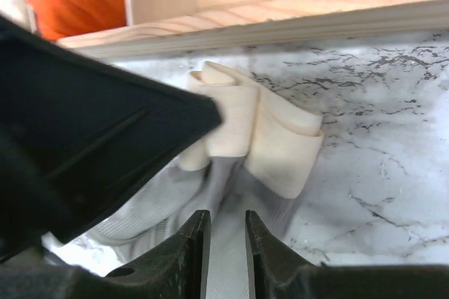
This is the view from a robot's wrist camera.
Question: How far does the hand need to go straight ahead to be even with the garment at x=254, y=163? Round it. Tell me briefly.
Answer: The garment at x=254, y=163: 3 cm.

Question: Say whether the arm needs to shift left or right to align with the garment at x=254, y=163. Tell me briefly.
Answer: The garment at x=254, y=163? right.

